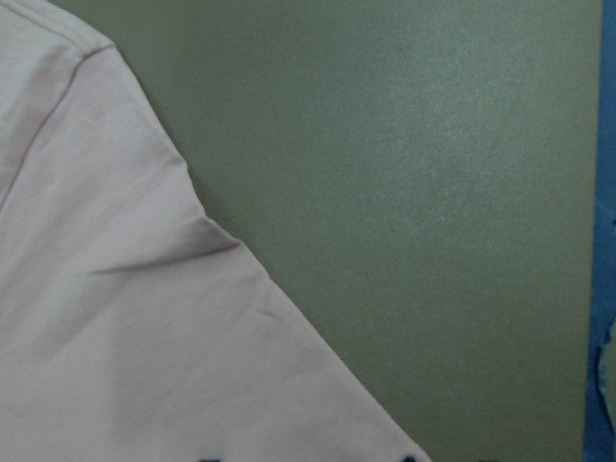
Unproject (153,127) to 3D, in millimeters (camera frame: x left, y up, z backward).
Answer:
(63, 41, -179)

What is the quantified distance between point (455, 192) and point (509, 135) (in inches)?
1.21

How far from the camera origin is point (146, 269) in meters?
0.167

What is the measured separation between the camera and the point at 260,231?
16.7cm

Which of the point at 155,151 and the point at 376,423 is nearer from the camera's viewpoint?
the point at 376,423

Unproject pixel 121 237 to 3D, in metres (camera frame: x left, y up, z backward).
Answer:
(0.072, -0.003, -0.171)

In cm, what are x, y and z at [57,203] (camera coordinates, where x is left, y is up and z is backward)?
(9.9, 1.0, -17.5)

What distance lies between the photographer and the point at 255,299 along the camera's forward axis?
162 mm

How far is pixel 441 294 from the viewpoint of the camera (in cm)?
15.8

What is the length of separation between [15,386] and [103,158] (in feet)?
0.297

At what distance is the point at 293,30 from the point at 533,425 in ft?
0.565

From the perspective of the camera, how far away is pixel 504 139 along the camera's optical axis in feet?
0.550

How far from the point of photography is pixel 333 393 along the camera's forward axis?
0.153m

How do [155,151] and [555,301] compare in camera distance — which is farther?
[155,151]

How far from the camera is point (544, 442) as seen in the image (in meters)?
0.145

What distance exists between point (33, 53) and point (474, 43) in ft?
0.606

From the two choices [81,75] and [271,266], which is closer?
[271,266]

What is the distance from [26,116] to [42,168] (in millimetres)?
25

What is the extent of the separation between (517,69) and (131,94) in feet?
0.507

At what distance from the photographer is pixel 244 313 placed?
161mm

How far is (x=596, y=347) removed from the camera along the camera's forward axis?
150 millimetres
